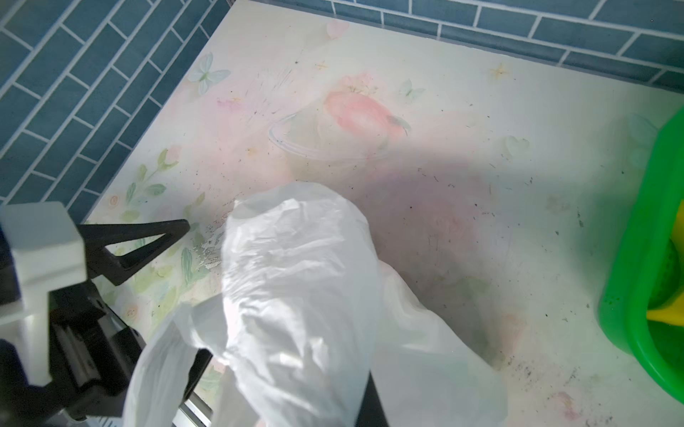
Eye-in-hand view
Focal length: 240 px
point (121, 170) depth value (cm): 55.3
measured depth of point (430, 127) (cm): 41.7
point (431, 275) camera range (cm): 35.3
point (184, 278) camera range (cm): 43.7
measured depth of point (463, 158) (cm): 39.0
nearer the camera, point (157, 246) or point (301, 128): point (157, 246)
